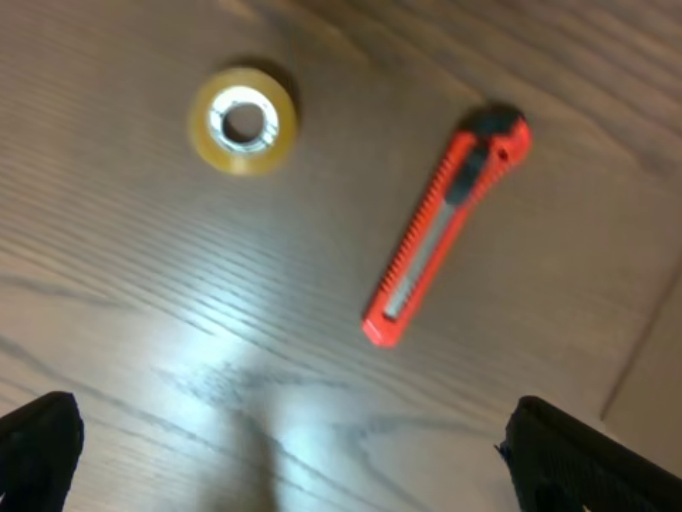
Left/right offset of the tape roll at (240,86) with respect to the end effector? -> 26 millimeters to the left
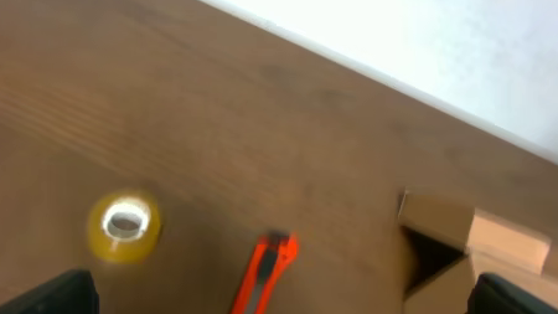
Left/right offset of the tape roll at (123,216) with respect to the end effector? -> 130 millimeters to the left
